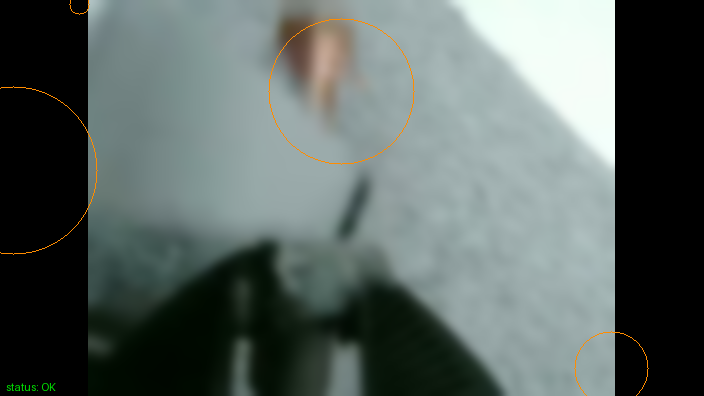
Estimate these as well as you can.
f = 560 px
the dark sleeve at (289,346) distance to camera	4.6 inches
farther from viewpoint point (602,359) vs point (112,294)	point (602,359)
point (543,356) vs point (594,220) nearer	point (543,356)
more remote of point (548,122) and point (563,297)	point (548,122)
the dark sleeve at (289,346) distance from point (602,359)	9.2 inches
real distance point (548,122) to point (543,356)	8.4 inches
